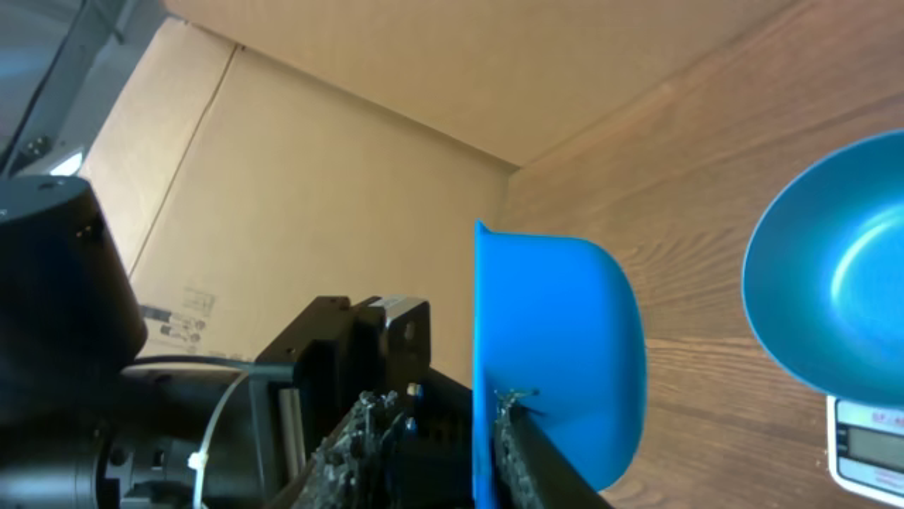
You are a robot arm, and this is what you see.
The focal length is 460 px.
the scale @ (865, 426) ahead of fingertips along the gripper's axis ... 6.7 inches.
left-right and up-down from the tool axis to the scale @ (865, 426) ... Right: 11.4 inches / down: 6.7 inches.
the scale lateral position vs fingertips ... Right: 11.4 inches.
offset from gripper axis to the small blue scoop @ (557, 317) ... Right: 1.1 inches / up: 0.2 inches.
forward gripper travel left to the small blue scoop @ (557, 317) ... 1.2 inches.
